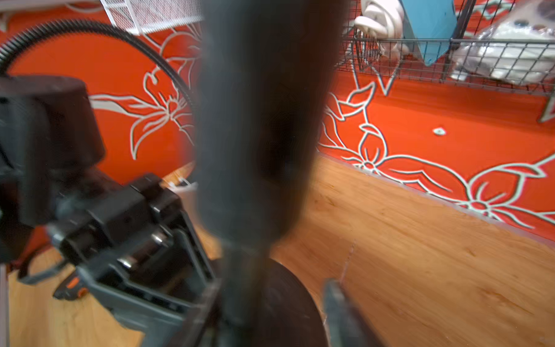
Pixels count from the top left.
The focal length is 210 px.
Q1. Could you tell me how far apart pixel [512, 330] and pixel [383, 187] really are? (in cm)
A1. ~28.7 cm

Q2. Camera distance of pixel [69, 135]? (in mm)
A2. 159 mm or so.

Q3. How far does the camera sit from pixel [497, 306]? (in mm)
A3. It's 317 mm away.

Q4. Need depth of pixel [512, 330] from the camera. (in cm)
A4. Roughly 29.5 cm.

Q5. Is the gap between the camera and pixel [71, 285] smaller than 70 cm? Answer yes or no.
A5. Yes

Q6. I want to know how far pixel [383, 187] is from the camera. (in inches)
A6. The depth is 20.3 in.

